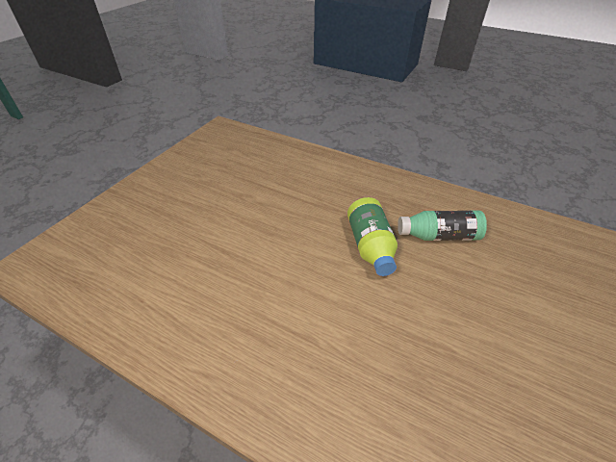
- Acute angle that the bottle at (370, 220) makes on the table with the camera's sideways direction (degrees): 82
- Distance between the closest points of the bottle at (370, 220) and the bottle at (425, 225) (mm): 21
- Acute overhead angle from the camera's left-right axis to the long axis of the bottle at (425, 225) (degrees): 1
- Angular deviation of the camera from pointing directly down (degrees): 45
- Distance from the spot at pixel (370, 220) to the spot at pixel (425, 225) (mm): 94
